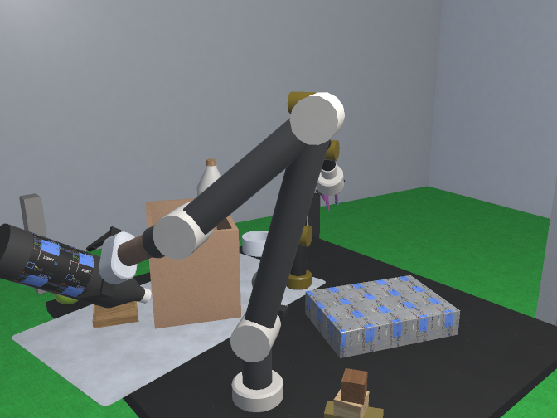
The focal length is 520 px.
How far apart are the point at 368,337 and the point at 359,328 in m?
0.032

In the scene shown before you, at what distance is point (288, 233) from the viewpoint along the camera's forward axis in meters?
0.812

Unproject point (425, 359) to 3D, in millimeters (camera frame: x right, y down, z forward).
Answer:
(302, 309, 1053)

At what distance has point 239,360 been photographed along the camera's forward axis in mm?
1059

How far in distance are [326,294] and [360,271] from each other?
0.300m

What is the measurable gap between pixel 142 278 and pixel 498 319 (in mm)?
938

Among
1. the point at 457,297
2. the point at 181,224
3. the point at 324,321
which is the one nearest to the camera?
the point at 181,224

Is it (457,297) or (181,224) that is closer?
(181,224)

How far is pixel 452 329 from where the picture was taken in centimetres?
113.5

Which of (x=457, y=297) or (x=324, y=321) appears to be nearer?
(x=324, y=321)

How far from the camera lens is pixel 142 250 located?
84.2 centimetres

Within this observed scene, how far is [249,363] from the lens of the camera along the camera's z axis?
35.30 inches

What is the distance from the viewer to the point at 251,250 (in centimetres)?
160.3

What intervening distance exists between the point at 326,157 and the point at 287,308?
0.440 m

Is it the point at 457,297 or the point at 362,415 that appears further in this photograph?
the point at 457,297

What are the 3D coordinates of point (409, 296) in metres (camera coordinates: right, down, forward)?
(0.306, 0.203, 1.195)

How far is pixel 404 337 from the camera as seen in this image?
1.098 metres

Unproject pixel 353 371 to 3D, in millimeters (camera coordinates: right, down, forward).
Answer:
(118, 254, 808)

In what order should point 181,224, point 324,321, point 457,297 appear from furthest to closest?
point 457,297, point 324,321, point 181,224

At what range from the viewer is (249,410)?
0.900 metres

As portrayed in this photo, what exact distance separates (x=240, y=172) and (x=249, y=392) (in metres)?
0.396

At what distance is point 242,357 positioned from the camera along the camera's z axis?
882mm

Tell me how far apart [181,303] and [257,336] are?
1.218 feet
